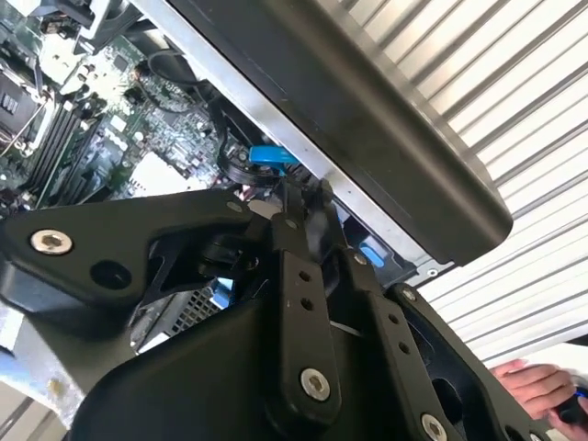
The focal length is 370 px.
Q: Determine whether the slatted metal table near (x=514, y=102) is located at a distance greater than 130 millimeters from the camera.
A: yes
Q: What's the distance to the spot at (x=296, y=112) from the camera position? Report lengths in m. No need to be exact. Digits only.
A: 0.16
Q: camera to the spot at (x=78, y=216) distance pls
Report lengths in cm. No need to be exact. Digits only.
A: 8
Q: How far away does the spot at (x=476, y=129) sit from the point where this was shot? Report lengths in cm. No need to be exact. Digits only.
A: 30
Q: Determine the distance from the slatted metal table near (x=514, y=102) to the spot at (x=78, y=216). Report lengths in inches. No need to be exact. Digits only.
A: 12
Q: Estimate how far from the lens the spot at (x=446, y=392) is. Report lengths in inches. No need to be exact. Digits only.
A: 4
